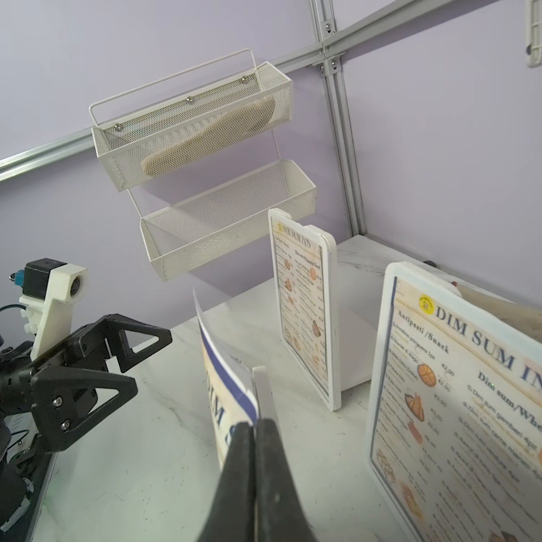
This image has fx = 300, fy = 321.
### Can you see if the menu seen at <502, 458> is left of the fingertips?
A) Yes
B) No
B

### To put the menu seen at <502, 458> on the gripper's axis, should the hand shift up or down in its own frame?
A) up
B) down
B

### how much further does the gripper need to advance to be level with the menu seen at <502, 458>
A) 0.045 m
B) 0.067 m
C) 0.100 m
A

